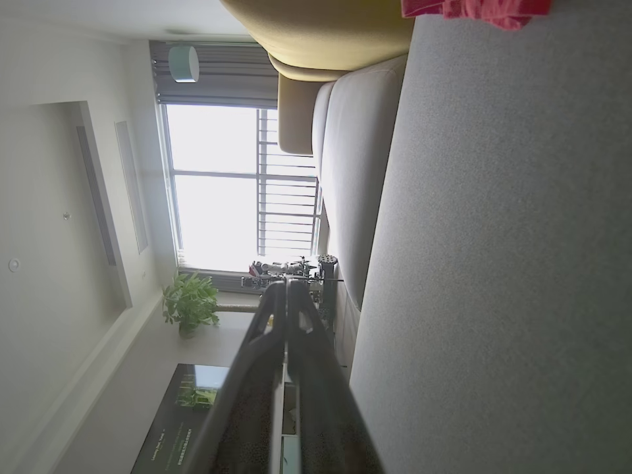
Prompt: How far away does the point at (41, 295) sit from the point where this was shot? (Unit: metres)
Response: Looks like 2.372 m.

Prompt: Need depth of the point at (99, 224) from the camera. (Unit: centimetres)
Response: Its depth is about 317.5 cm.

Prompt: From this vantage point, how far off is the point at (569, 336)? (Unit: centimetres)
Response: Maybe 15.6 cm.

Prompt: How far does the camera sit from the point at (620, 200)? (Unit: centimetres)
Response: I'd estimate 13.8 cm.

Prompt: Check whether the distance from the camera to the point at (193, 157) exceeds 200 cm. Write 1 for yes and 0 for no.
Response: 1

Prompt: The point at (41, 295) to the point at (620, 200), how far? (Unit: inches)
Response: Roughly 129.3 in in a straight line.

